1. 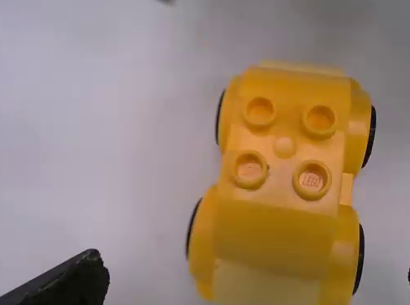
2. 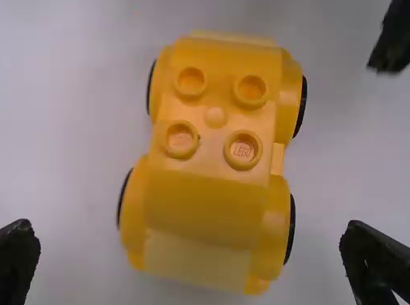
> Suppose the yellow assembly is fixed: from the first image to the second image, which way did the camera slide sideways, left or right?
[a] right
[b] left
[a] right
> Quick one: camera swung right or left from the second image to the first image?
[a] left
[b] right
[a] left
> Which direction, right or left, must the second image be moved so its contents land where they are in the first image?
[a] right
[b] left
[a] right
